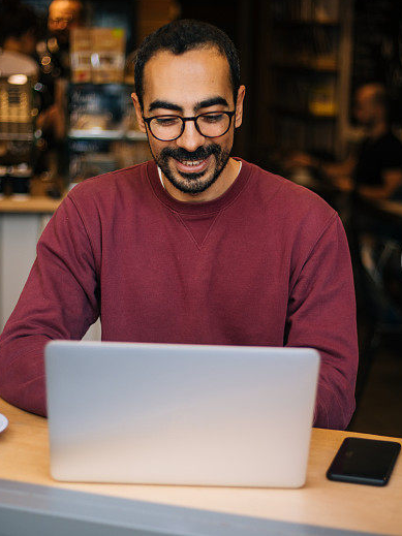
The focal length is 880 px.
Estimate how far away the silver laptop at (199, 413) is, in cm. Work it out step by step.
Edge pixels: (47, 411), (313, 420)
True size parallel to the image plane ≈ 37.3 cm
Size in the image = √((313 − 47)² + (420 − 411)²) = 266 px
Distance from the camera = focal length × true size ÷ size in the image = 880 × 37.3 ÷ 266 = 123.4 cm
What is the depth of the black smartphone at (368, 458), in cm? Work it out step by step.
Edge pixels: (333, 457), (395, 465)
True size parallel to the image plane ≈ 10.1 cm
Size in the image = √((395 − 333)² + (465 − 457)²) = 63 px
Distance from the camera = focal length × true size ÷ size in the image = 880 × 10.1 ÷ 63 = 141.1 cm
